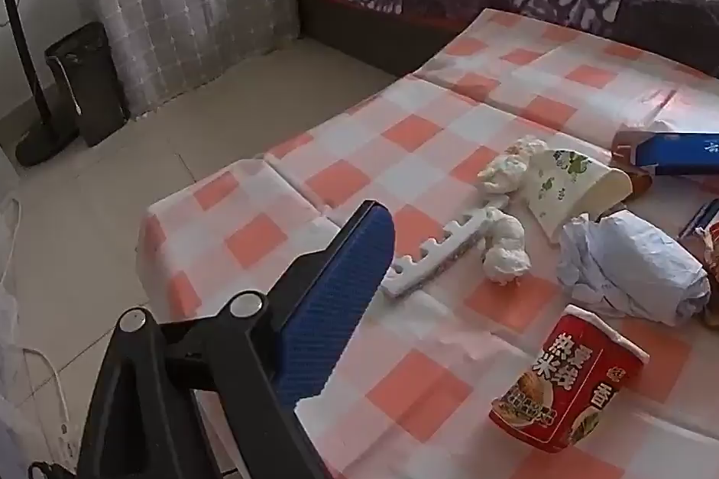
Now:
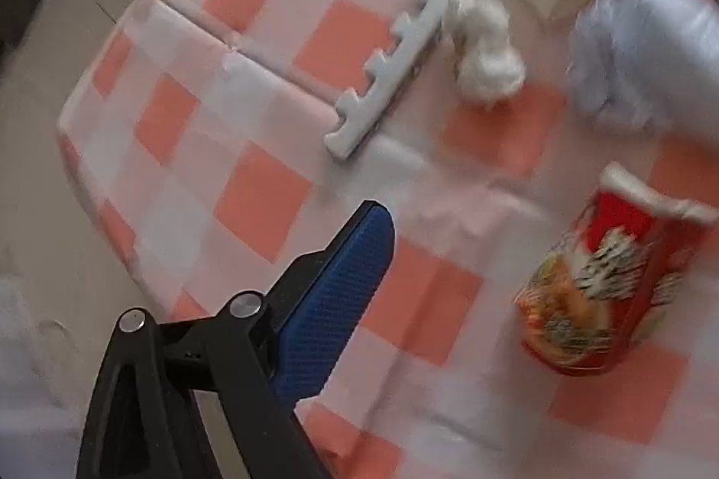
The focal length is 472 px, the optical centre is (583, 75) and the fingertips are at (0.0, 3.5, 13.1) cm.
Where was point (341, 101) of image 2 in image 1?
[400, 261]
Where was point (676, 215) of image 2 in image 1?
[610, 339]
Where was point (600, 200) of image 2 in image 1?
[561, 321]
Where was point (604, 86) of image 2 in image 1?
[579, 271]
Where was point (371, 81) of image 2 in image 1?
[423, 255]
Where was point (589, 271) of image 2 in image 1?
[542, 358]
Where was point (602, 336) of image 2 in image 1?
[547, 413]
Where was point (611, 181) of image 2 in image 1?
[570, 309]
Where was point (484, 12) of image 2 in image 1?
[508, 222]
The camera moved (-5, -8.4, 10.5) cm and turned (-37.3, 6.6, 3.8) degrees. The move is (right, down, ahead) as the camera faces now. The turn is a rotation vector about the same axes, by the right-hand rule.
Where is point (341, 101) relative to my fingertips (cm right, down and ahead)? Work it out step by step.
Same point in image 1: (400, 261)
Lens distortion: too large to triangulate
Depth: about 24.1 cm
Right of the camera: about -13.6 cm
Down from the camera: about 1.5 cm
From the fingertips = (right, down, depth) - fingertips = (-13.6, 1.5, 24.1) - (0.0, 3.5, 13.1) = (-13.6, -2.0, 11.0) cm
Between the fingers? no
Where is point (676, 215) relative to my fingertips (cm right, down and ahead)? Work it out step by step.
Same point in image 1: (610, 339)
Lens distortion: too large to triangulate
Depth: about 18.5 cm
Right of the camera: about 3.8 cm
Down from the camera: about 5.8 cm
From the fingertips = (right, down, depth) - fingertips = (3.8, 5.8, 18.5) - (0.0, 3.5, 13.1) = (3.8, 2.3, 5.4) cm
Between the fingers? no
